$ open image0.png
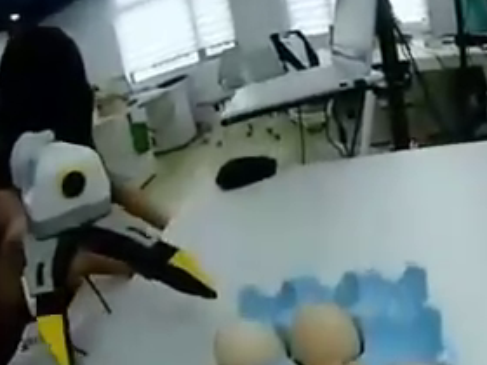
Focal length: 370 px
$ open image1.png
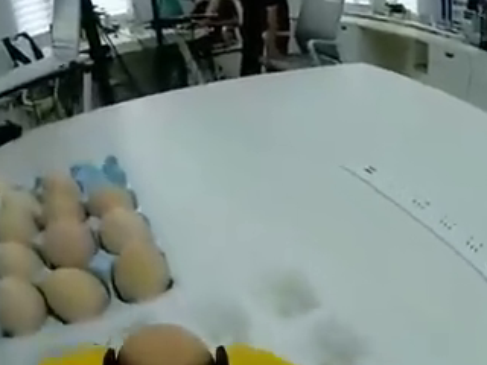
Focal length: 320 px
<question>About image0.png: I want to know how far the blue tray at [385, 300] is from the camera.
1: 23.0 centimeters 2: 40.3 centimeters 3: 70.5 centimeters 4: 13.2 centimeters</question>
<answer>1</answer>
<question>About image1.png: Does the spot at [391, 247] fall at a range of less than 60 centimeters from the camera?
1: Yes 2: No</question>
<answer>1</answer>
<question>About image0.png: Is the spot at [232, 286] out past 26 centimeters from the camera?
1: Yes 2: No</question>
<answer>1</answer>
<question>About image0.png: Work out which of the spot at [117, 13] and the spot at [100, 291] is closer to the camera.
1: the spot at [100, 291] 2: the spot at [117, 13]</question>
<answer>1</answer>
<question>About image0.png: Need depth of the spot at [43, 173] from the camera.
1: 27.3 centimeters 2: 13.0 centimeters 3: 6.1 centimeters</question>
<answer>1</answer>
